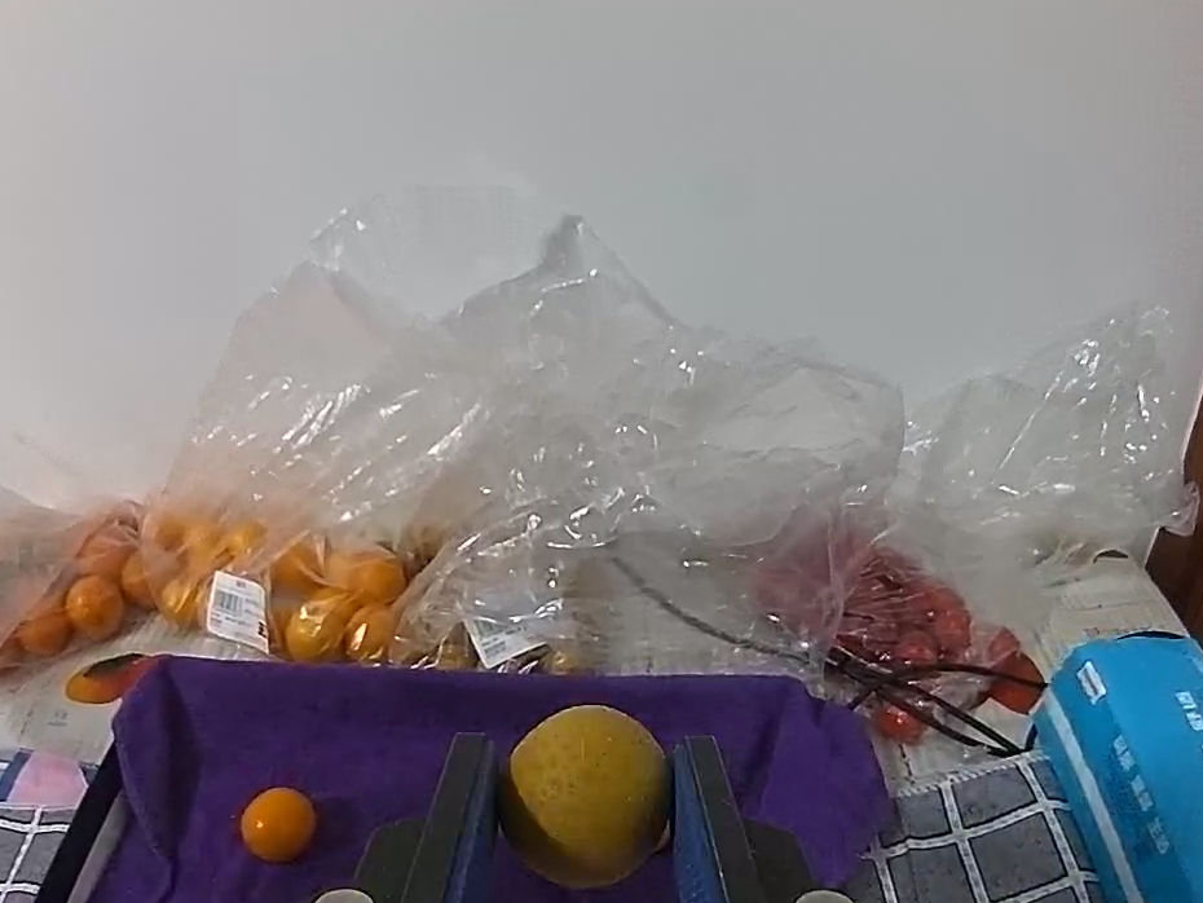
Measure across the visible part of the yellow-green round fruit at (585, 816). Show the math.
Physical span ≈ 2.8 cm
Edge pixels: (585, 705), (585, 888)
Apparent span = 888 - 705 = 183 px
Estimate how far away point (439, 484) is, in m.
0.409
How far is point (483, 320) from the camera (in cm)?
40.8
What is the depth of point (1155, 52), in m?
0.306
